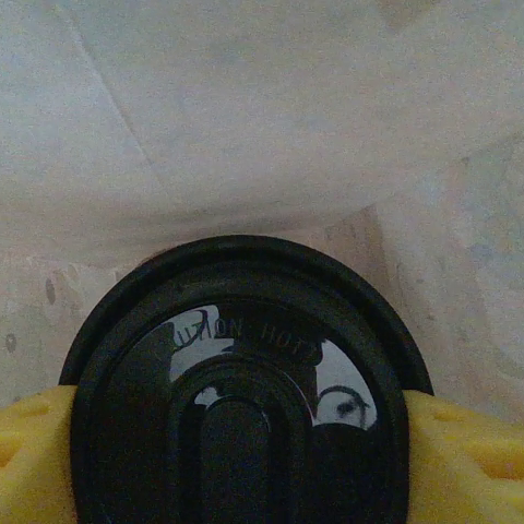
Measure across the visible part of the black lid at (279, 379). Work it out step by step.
Real span ≈ 7.9 cm
Edges: (61, 379), (428, 379)
Span in pixels = 428 - 61 = 367 px
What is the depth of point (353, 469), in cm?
7.8
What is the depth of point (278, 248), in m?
0.091
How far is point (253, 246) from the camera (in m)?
0.090
